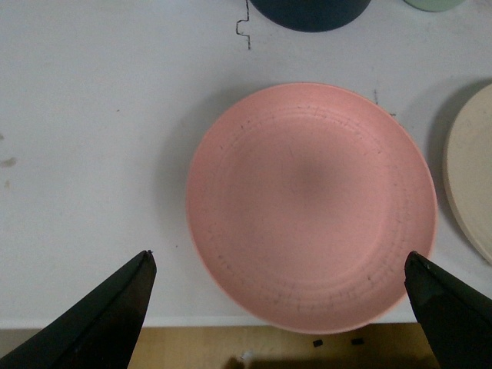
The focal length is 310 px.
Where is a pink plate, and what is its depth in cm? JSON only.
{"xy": [311, 208], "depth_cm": 29.6}
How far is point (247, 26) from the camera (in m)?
0.349
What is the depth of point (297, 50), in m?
0.344
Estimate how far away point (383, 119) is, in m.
0.298
